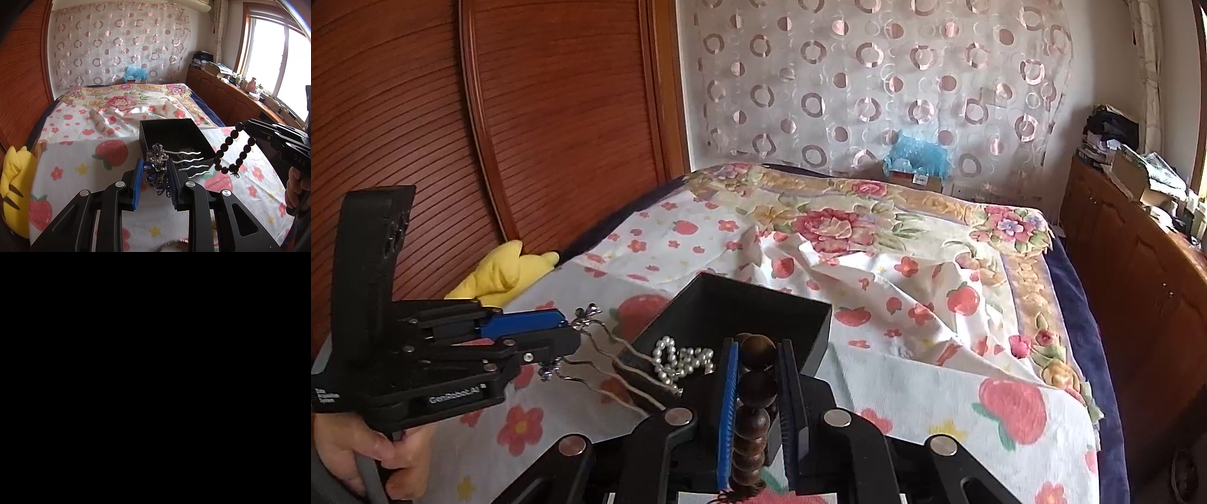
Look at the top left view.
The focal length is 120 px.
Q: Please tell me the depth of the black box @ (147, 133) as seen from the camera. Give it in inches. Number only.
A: 10.7
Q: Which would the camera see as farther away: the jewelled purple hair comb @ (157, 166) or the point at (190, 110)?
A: point at (190, 110)
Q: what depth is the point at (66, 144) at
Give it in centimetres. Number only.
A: 24.2
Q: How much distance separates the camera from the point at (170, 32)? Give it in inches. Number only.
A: 56.0
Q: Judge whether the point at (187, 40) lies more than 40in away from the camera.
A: yep
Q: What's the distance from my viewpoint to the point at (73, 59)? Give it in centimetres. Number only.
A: 127.5
